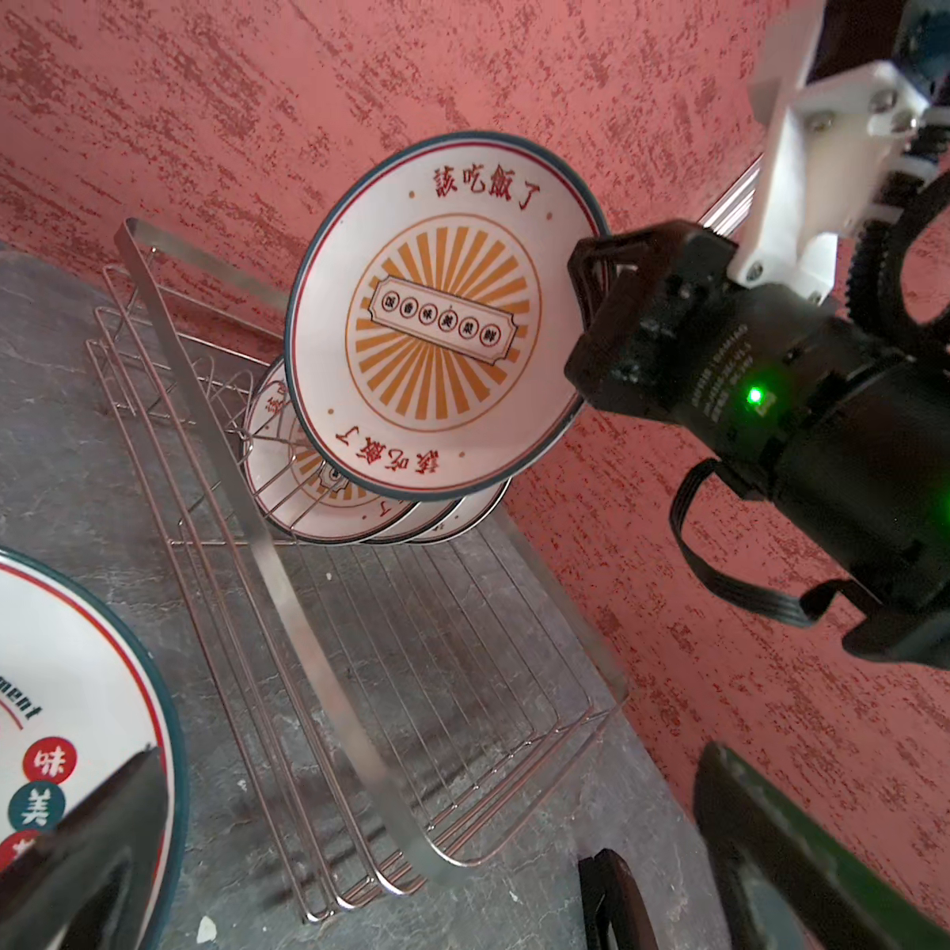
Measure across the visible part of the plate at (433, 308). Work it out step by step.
True span ≈ 19.8 cm
Edge pixels: (414, 499), (466, 132)
Span in the image = sqrt((466 - 414)^2 + (499 - 132)^2) = 371 px
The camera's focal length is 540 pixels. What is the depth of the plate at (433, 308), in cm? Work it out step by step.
Depth = focal length * true span / span in the image = 540 * 19.8 / 371 = 28.8 cm
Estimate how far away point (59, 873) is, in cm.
6.9
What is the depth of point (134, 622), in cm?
29.2
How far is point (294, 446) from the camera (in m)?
0.430
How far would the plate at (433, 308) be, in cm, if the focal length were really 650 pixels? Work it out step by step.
Depth = focal length * true span / span in the image = 650 * 19.8 / 371 = 34.7 cm
